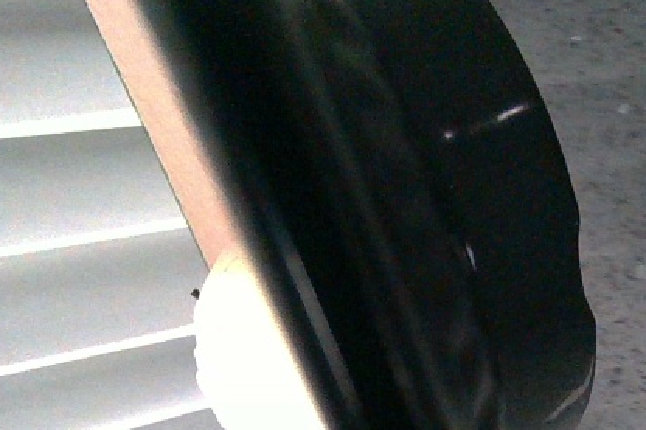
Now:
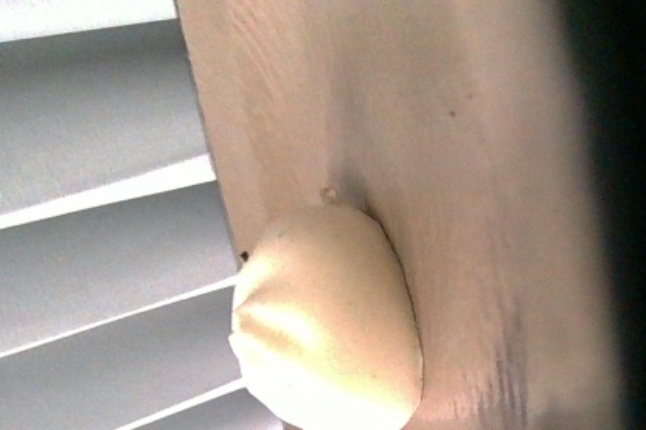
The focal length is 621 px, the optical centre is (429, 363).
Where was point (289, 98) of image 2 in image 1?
out of view
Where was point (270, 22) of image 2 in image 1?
out of view
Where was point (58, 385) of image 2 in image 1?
[138, 283]
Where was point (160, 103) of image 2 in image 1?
hidden
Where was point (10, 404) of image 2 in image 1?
[101, 292]
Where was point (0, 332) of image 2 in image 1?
[108, 213]
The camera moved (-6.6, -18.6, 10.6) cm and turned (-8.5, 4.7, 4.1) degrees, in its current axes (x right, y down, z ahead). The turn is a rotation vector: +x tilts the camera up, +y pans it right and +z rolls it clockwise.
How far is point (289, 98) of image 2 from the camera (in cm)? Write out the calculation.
In image 1: out of view, so can't triangulate
Depth by eye ≈ 15.8 cm
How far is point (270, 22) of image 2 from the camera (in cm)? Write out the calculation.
In image 1: out of view, so can't triangulate
Depth by eye ≈ 15.2 cm
